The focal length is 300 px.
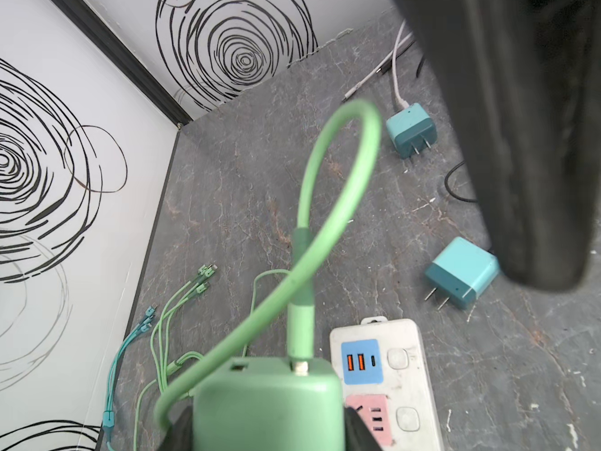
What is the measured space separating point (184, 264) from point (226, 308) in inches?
5.12

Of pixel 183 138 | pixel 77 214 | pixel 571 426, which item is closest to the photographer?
pixel 571 426

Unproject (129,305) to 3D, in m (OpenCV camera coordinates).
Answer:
(-0.320, 0.139, 0.524)

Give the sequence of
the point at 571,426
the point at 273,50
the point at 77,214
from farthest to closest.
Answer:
the point at 273,50
the point at 77,214
the point at 571,426

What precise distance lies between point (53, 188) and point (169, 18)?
362mm

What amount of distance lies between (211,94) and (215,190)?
289mm

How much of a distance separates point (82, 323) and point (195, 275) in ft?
0.67

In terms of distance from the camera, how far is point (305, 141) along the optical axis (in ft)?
1.56

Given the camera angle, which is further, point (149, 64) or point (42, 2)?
point (149, 64)

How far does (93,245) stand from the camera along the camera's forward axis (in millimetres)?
493

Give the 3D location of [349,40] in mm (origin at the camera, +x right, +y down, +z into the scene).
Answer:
(77, -283, 532)

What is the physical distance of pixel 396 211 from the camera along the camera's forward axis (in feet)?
1.16

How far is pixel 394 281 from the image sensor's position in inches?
12.59

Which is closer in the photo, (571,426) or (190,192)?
(571,426)

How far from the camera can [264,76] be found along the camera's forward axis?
66.9cm

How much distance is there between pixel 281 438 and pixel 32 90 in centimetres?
63.4

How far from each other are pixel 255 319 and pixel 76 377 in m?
0.53

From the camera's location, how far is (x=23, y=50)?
18.16 inches

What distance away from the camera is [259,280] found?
15.61 inches

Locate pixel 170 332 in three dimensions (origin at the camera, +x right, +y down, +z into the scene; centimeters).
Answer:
(-19.7, 15.0, 42.8)

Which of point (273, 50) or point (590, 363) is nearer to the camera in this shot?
point (590, 363)

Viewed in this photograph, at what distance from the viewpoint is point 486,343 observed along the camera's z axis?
10.33 inches

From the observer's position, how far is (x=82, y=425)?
1.368 feet
